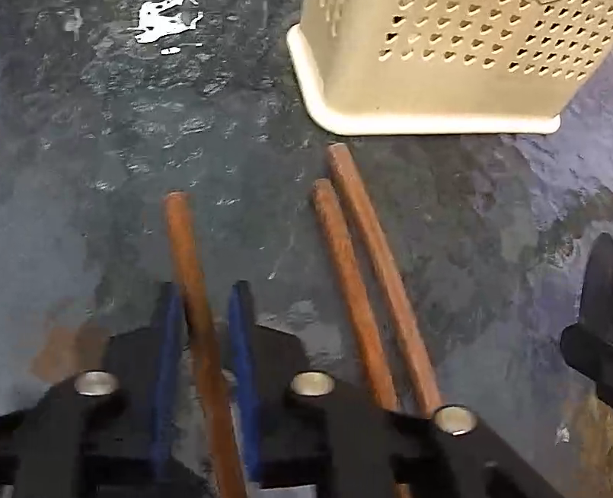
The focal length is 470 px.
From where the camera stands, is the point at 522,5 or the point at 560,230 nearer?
the point at 522,5

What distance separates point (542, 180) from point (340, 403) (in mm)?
162

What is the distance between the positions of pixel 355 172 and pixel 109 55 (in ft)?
0.36

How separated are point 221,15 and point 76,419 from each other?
0.613 ft

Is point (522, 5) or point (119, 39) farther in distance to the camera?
point (119, 39)

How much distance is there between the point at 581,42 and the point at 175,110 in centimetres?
16.5

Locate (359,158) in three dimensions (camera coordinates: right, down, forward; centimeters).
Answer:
(2.0, -3.3, 17.1)

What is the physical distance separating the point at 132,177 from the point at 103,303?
0.04m

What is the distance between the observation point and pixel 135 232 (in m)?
0.14

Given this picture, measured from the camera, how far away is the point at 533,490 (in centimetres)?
5.7

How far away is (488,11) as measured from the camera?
0.423 feet

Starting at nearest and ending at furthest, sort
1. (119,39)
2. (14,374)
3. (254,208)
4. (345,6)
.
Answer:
(14,374), (345,6), (254,208), (119,39)

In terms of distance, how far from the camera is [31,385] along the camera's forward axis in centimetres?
11.1

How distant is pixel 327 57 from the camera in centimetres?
15.7

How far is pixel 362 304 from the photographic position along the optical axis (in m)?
0.14

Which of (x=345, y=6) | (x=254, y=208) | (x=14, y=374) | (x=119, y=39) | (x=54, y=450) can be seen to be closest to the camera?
(x=54, y=450)

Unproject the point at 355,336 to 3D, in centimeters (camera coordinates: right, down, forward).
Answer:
(1.5, 2.7, 14.1)

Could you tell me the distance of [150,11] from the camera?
0.606ft

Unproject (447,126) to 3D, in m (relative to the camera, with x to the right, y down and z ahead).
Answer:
(0.059, -0.047, 0.182)

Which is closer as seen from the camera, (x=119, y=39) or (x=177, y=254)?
(x=177, y=254)

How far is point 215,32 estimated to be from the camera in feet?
0.61

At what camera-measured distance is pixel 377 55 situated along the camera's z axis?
0.14 m

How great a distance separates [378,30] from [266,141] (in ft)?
0.19
